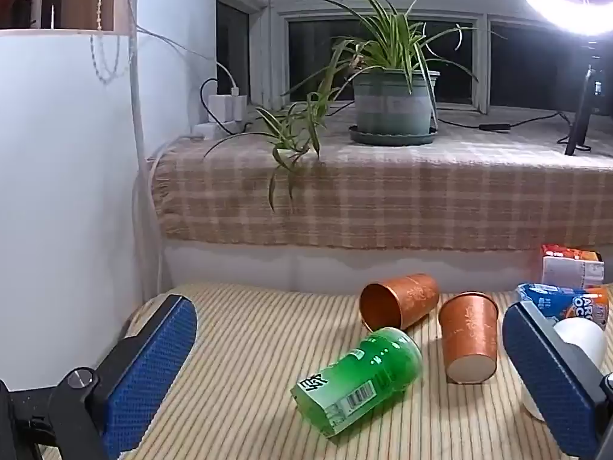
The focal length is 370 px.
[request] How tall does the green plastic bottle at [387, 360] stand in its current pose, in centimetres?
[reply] 6.1 centimeters.
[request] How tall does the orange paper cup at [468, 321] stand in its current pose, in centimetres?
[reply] 6.4 centimeters.
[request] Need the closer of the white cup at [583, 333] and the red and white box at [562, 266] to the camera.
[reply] The white cup.
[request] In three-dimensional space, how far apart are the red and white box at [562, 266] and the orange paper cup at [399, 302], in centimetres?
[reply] 22.7 centimeters.
